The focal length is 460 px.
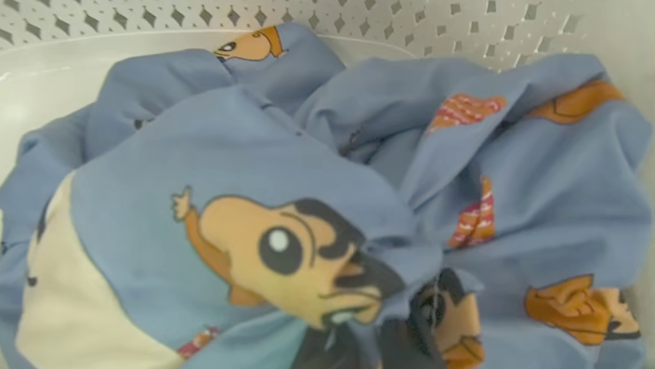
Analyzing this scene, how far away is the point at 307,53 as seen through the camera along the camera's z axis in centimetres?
18.2

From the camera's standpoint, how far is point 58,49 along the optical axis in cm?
18.9

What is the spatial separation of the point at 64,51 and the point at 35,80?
0.018 metres

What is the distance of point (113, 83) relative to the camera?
7.09 inches

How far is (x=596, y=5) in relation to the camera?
118 millimetres

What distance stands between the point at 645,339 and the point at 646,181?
0.043 meters

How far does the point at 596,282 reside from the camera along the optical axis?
0.114 m

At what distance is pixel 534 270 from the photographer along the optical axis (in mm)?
118

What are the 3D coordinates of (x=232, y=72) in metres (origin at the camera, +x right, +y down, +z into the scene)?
(-0.035, -0.042, 0.182)

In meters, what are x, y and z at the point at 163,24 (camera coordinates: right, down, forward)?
(-0.062, -0.061, 0.185)

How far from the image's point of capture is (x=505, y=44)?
150mm

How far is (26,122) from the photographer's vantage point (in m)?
0.199

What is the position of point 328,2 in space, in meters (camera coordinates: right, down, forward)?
(0.001, -0.067, 0.173)

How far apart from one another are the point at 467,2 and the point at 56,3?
0.140m

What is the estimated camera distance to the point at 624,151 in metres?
0.112
